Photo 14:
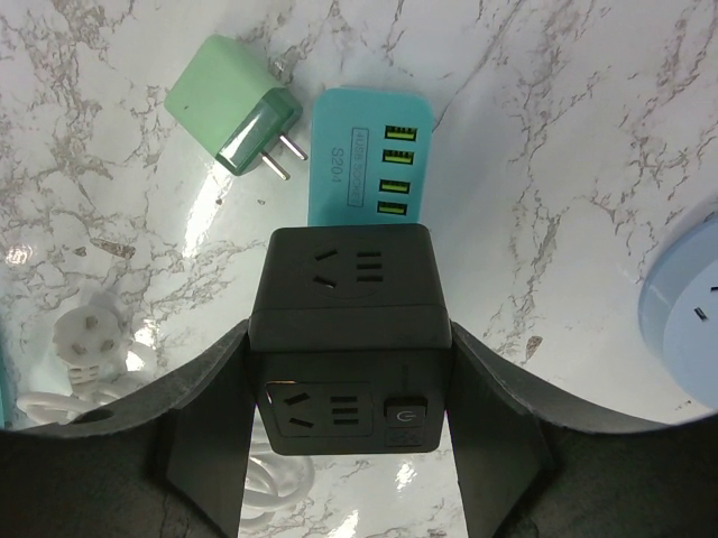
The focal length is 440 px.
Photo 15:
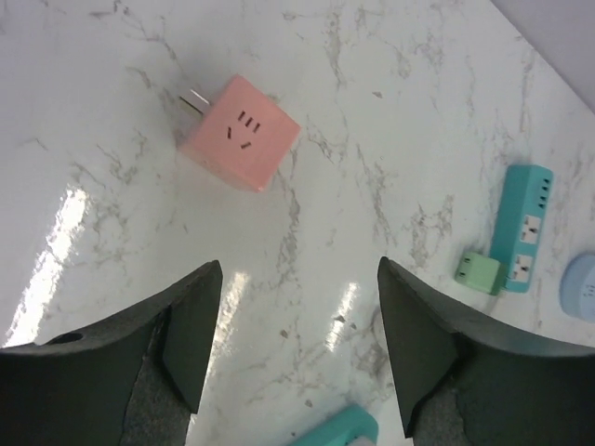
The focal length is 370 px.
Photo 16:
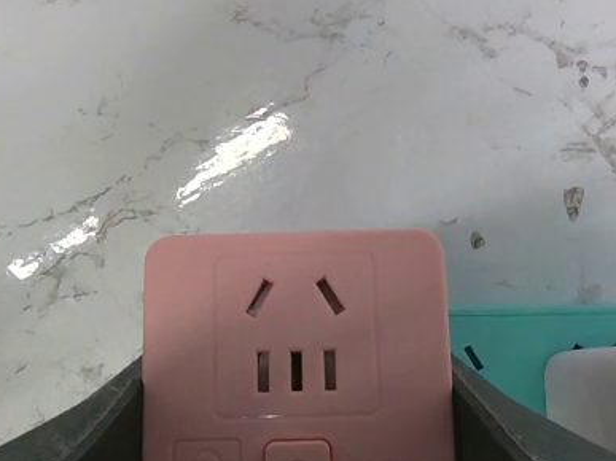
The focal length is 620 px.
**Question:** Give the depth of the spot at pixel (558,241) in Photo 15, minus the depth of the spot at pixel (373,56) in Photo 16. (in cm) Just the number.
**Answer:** 32.7

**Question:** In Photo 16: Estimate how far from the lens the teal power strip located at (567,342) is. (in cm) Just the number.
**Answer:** 17.5

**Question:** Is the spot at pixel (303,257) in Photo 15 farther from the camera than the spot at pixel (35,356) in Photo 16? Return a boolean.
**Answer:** True

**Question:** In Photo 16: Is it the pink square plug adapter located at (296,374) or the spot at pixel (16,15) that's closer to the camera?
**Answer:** pink square plug adapter located at (296,374)

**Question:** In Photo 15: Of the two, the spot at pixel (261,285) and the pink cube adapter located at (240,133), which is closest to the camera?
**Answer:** pink cube adapter located at (240,133)

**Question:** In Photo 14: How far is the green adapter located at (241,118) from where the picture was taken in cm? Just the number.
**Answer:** 18.3

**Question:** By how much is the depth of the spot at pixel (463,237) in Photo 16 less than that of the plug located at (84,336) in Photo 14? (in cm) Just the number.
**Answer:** 3.9

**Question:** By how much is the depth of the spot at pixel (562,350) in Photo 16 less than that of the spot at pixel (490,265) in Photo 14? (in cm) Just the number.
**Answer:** 5.2

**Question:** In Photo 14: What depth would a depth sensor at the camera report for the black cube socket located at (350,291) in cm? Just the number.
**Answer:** 13.3

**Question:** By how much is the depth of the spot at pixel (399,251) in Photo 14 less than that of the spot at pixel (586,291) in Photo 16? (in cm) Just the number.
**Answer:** 5.8

